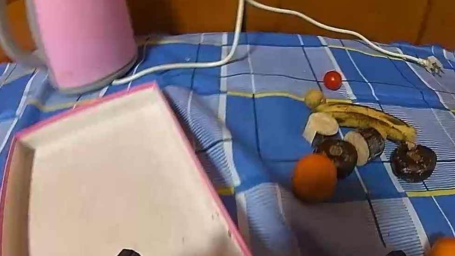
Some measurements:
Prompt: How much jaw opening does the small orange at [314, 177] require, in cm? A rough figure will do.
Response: 4 cm, roughly.

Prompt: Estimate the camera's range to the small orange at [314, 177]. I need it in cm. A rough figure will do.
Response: The small orange at [314, 177] sits about 22 cm away.

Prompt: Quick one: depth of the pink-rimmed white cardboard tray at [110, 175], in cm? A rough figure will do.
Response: Around 24 cm.

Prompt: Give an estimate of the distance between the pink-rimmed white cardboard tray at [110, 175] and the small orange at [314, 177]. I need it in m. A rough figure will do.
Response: 0.18 m

